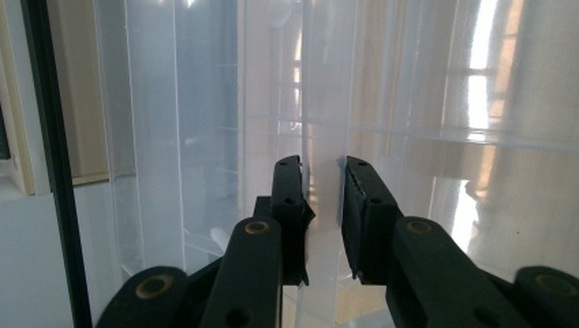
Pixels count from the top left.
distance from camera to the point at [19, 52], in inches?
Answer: 35.4
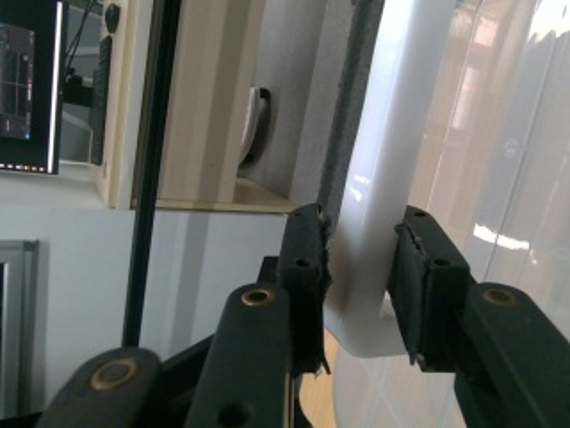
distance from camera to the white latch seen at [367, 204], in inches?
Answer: 3.7
